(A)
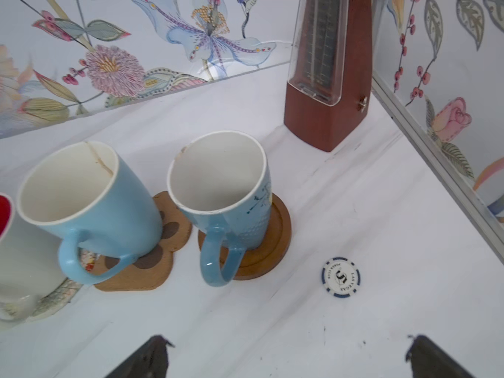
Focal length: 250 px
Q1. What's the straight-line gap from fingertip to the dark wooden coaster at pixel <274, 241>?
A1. 18.4 centimetres

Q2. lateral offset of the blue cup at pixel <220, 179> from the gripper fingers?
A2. 6.3 centimetres left

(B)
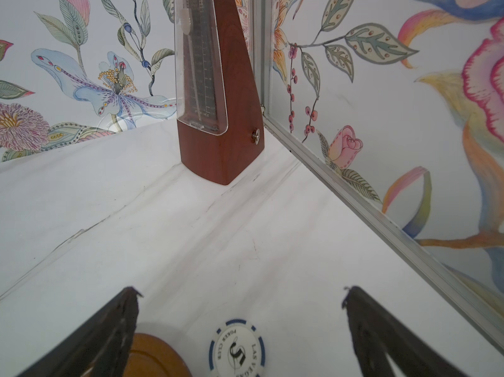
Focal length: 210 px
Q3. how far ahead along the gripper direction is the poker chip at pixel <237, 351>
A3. 2.1 centimetres

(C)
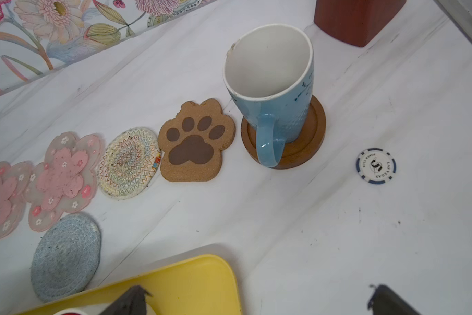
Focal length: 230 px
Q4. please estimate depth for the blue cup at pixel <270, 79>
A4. 26.0 centimetres

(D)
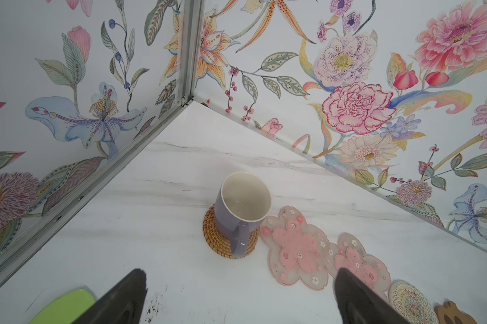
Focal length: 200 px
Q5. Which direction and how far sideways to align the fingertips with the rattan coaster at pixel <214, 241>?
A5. 4.2 centimetres left

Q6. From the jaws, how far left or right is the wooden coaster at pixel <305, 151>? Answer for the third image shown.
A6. 6.2 centimetres right

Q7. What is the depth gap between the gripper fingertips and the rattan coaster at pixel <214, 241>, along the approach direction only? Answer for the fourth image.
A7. 19.2 centimetres

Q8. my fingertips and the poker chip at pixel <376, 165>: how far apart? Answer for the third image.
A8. 21.8 centimetres

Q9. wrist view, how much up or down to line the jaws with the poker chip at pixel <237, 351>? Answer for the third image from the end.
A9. 8.5 centimetres down

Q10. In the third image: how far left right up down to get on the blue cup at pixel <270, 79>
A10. 1.9 centimetres right; 5.3 centimetres up

